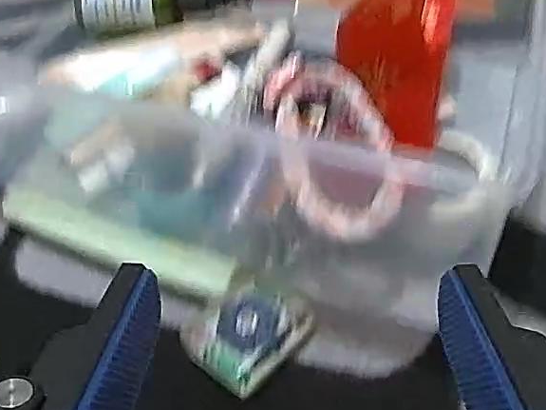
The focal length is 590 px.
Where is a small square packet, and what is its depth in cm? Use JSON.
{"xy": [250, 340], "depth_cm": 16.6}
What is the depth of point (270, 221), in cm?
16.5
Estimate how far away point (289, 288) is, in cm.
17.8
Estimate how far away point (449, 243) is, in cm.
14.3
